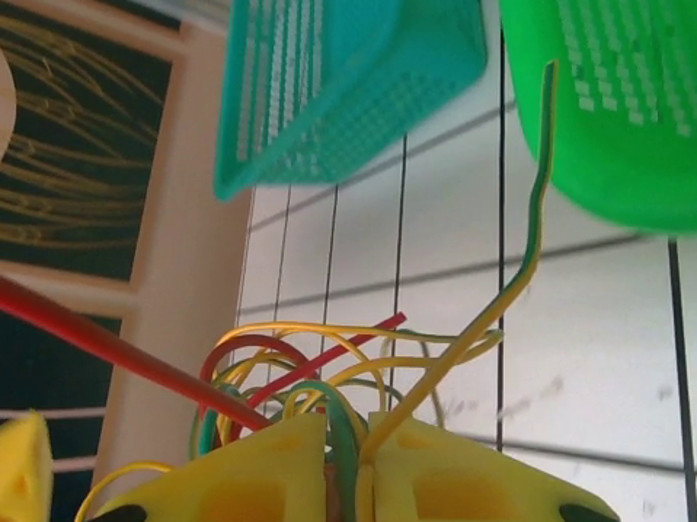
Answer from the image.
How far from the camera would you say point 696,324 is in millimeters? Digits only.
241
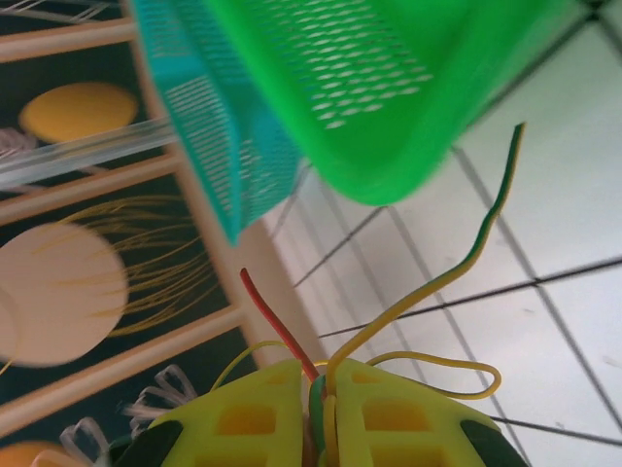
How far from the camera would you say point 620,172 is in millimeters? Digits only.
166
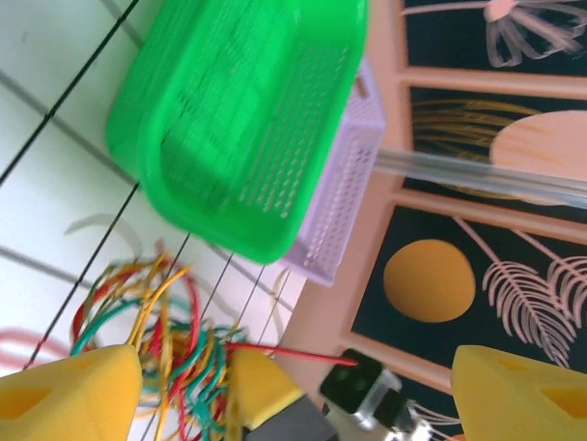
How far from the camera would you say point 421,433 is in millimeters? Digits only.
252
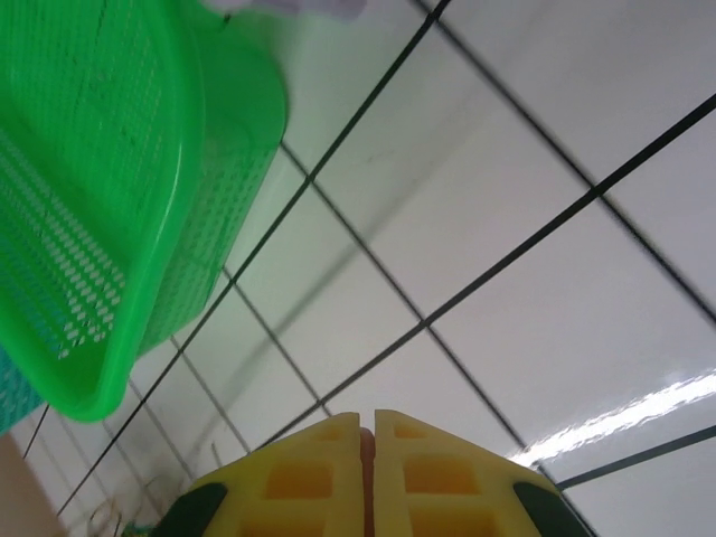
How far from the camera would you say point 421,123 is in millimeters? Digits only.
202
